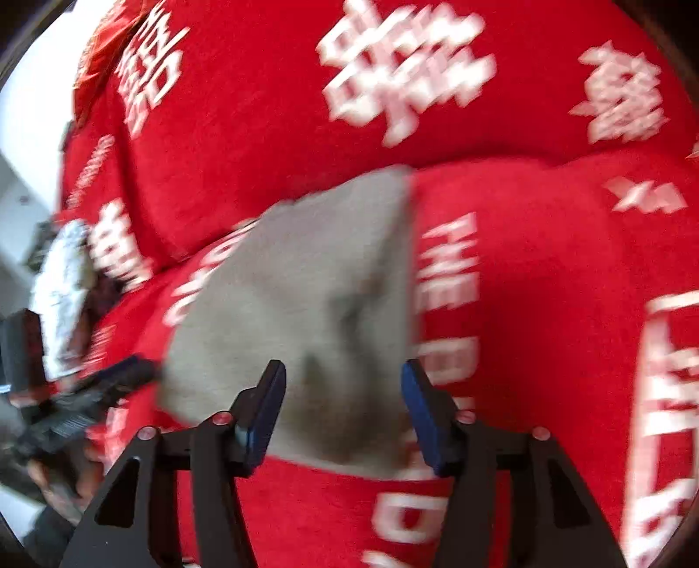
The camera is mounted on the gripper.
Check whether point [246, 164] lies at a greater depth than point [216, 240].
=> no
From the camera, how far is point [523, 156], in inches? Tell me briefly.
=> Estimated at 10 inches.
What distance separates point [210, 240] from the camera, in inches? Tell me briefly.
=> Looks like 20 inches.
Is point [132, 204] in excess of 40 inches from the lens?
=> no
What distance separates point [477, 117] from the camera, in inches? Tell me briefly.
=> It's roughly 9 inches from the lens.
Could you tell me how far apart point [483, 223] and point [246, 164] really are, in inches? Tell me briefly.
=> Approximately 12 inches.
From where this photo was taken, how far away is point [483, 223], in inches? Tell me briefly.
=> Depth: 8 inches.
